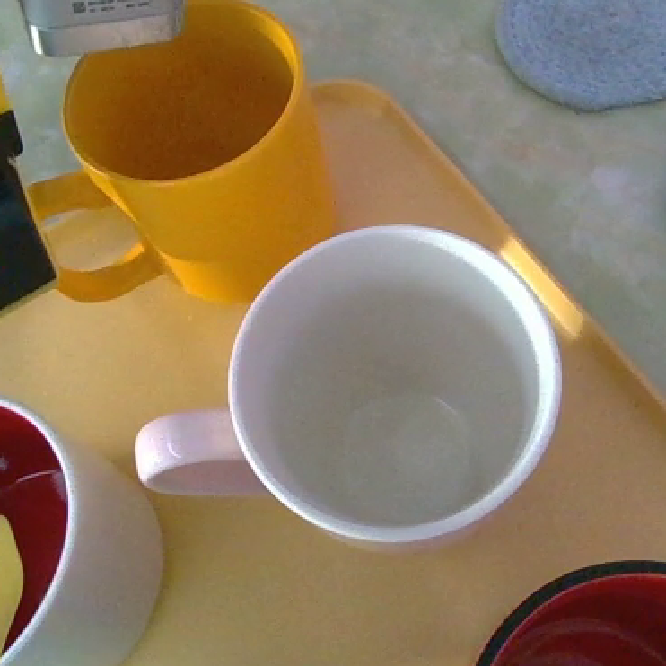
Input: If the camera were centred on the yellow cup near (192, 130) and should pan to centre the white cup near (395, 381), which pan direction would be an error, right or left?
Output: Left.
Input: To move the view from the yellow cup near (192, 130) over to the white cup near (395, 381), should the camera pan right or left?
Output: Right.
